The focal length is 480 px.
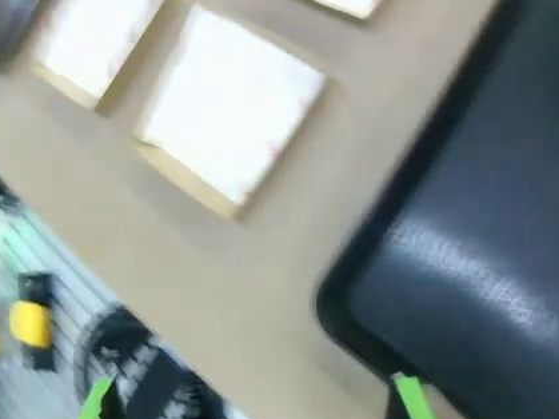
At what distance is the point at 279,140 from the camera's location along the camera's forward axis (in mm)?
406

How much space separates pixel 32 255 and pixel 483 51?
67.4 centimetres

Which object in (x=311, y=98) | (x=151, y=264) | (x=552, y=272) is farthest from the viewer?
(x=151, y=264)

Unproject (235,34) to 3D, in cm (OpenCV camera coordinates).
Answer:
(-3.9, -16.5, 43.3)

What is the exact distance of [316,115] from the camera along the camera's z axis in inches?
15.64

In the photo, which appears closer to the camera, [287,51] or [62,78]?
[287,51]

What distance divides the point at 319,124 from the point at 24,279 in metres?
0.535

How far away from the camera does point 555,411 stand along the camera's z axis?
295 mm

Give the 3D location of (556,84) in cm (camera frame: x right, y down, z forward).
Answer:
(21.6, -10.1, 32.7)

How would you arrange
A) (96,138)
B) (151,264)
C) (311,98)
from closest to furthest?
(311,98)
(151,264)
(96,138)

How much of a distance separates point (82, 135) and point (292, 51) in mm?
241

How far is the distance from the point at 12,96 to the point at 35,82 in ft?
0.141

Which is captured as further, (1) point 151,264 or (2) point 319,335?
(1) point 151,264

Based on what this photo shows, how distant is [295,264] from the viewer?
0.388 meters

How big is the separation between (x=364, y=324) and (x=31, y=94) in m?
0.462

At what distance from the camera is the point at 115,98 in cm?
47.4

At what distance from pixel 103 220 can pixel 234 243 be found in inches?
5.85

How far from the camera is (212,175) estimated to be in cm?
42.5

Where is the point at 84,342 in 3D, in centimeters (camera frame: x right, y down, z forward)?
(-26.8, 18.0, 61.1)

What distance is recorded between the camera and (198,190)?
1.380 ft

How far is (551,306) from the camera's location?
1.015 ft

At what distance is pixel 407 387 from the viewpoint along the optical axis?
0.408ft

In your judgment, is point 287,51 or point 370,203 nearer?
point 370,203
